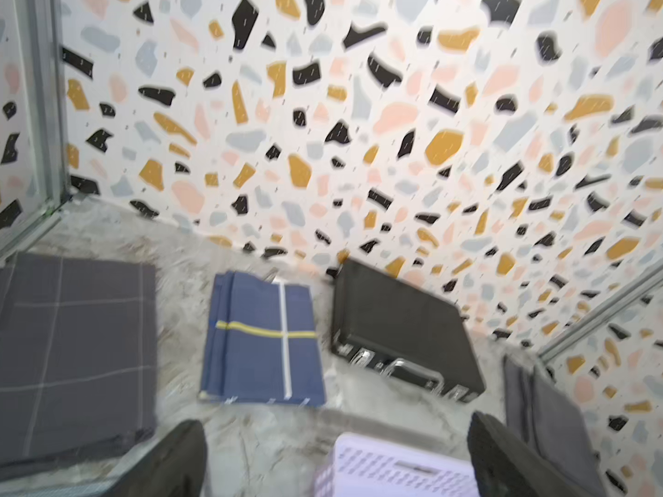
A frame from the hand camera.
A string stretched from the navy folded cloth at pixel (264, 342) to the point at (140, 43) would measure 41.6 centimeters.
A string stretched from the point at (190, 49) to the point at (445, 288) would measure 64.0 centimeters.
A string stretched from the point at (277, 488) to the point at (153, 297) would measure 27.9 centimeters.
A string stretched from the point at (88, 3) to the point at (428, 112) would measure 46.9 centimeters.
